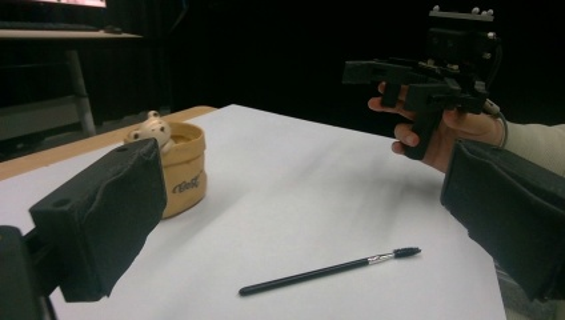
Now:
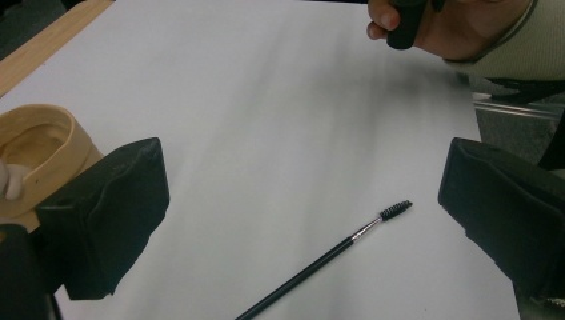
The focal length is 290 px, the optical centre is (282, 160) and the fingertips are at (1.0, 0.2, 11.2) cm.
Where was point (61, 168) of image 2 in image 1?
[189, 150]
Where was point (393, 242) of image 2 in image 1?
[402, 271]
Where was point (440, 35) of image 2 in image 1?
[444, 157]
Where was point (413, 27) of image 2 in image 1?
[426, 141]
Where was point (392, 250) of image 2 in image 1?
[401, 276]
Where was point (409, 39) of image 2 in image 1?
[421, 150]
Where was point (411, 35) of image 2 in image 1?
[422, 147]
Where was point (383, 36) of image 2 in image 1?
[402, 150]
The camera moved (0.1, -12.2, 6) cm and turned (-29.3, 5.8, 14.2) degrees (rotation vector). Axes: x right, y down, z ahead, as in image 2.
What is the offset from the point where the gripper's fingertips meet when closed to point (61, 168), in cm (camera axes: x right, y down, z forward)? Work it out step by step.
In image 1: (189, 150)
Lens distortion: small
Without the rotation = (189, 150) rotated by (29.3, -5.8, -14.2) degrees = (118, 16)
Disparity in y = 16 - 168 = -152 px
Pixels from centre = 16 - 160 = -144 px
Depth = (focal length * move down - pixels from centre * move ahead) / disparity = (290 * (-12.2) - (-144) * 6) / (-152) = (-3538 - (-864)) / (-152) = -2674 / (-152) = 17.6 cm
Right of the camera = (x - centre x) * depth / focal length = (61 - 282) * 17.6 / 290 = -13.4 cm
Down from the camera = (y - centre y) * depth / focal length = (168 - 160) * 17.6 / 290 = 0.5 cm
Offset = (right, down, depth) - fingertips = (-13.4, 0.5, 17.6) - (1.0, 0.2, 11.2) = (-14.4, 0.3, 6.4) cm
Between the fingers? no
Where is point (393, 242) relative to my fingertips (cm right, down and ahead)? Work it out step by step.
In image 1: (402, 271)
Lens distortion: small
Without the rotation = (402, 271) rotated by (29.3, -5.8, -14.2) degrees = (369, 91)
Disparity in y = 91 - 242 = -151 px
Pixels from centre = 91 - 160 = -69 px
Depth = (focal length * move down - pixels from centre * move ahead) / disparity = (290 * (-12.2) - (-69) * 6) / (-151) = (-3538 - (-414)) / (-151) = -3124 / (-151) = 20.7 cm
Right of the camera = (x - centre x) * depth / focal length = (393 - 282) * 20.7 / 290 = 7.9 cm
Down from the camera = (y - centre y) * depth / focal length = (242 - 160) * 20.7 / 290 = 5.9 cm
Offset = (right, down, depth) - fingertips = (7.9, 5.9, 20.7) - (1.0, 0.2, 11.2) = (6.9, 5.7, 9.5) cm
Between the fingers? no
